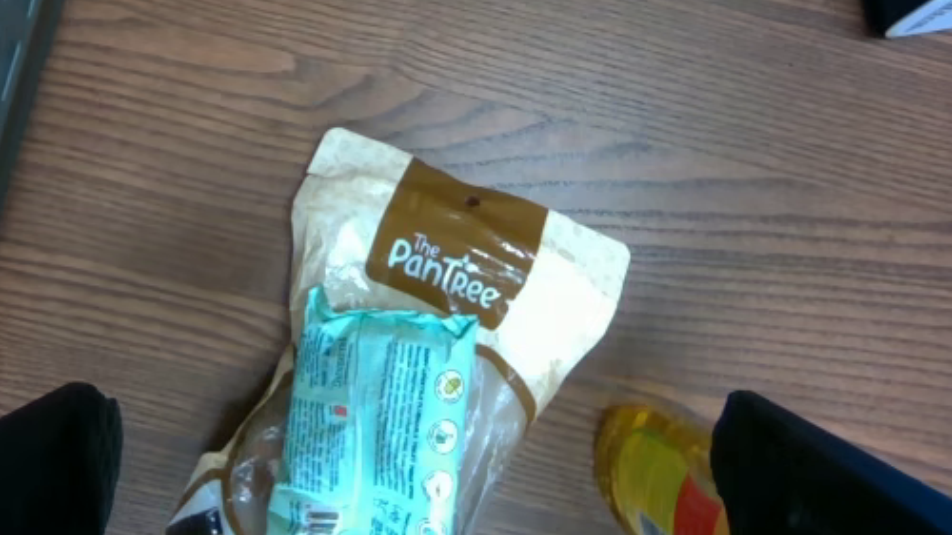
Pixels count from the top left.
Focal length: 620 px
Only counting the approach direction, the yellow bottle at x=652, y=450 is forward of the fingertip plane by 12.0 centimeters.
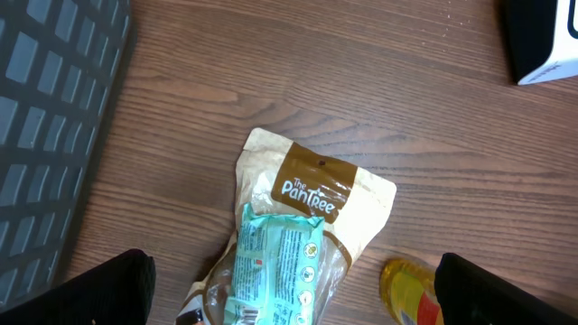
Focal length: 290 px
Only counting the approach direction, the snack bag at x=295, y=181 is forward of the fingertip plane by 16.5 centimeters.
